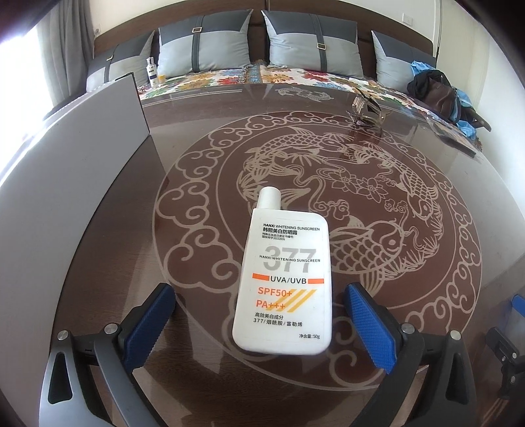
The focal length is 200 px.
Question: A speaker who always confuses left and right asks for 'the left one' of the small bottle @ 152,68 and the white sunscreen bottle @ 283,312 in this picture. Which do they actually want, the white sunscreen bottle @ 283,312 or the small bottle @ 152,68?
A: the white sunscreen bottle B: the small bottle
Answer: A

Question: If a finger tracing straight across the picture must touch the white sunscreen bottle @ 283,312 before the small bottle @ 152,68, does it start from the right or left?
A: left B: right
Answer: B

